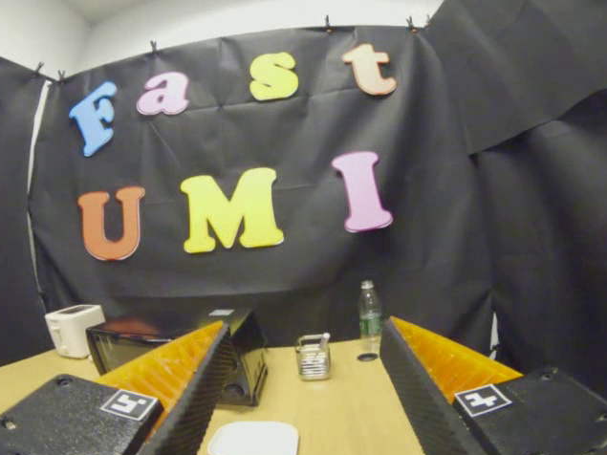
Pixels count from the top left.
From the camera's point of view, is pixel 466,254 more than 140cm away? Yes or no?
no
Pixel 502,132: more than 40cm from the lens or not? Yes or no?
yes
Estimate the distance between the camera and pixel 197,199. [cm] A rough figure will do.
105cm, roughly.
Please report the distance between the lens and pixel 497,268. [cm] A rough figure will do.
Roughly 88cm from the viewpoint.
Estimate how far from the lens pixel 323,221 is. [cm] A rough figure will do.
It's roughly 102cm from the lens.
In this picture, how far from the camera is pixel 136,92? [cm] A rough figure will do.
Somewhere near 106cm.
